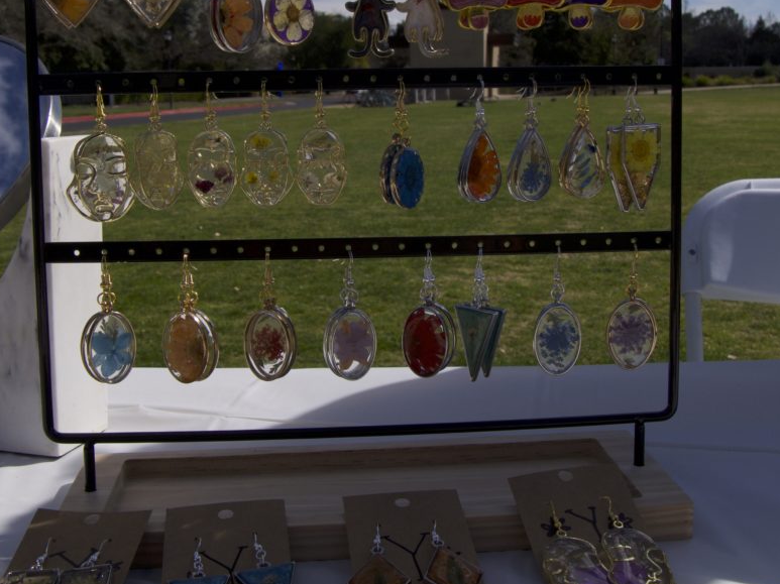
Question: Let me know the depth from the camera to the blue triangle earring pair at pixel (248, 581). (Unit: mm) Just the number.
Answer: 391

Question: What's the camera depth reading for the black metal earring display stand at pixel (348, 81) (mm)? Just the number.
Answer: 451

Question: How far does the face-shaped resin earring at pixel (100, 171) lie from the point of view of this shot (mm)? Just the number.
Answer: 441

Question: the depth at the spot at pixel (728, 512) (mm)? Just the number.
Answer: 449

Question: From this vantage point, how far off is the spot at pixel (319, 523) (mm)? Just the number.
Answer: 423

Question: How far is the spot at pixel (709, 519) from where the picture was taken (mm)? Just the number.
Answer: 444

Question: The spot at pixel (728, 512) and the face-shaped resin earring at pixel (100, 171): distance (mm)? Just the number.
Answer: 302

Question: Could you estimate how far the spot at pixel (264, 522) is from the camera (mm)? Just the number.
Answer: 423

